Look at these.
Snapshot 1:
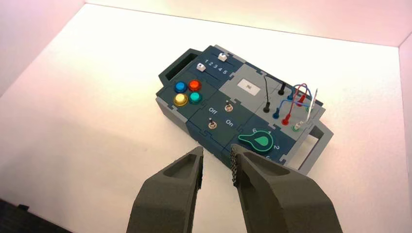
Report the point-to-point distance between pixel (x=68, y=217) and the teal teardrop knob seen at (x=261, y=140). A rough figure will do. 46 cm
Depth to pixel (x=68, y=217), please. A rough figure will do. 46 cm
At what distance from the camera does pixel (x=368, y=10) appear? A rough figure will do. 55 cm
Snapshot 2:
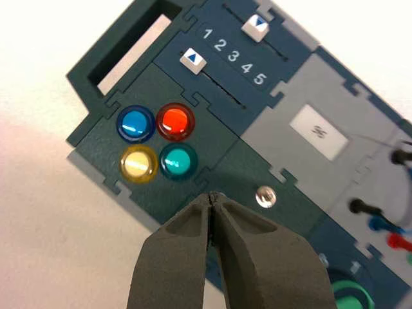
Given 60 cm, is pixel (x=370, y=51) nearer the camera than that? yes
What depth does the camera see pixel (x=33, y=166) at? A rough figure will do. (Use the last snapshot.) 31 cm
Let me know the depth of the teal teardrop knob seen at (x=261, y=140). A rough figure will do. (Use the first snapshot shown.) 39 cm
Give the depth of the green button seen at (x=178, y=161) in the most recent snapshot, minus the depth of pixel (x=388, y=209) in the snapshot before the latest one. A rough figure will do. -19 cm
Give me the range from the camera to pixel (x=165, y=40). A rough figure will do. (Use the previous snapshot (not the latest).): 70 cm
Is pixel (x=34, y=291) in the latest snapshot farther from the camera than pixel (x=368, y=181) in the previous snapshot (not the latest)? no
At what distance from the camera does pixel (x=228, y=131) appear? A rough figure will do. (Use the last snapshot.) 24 cm
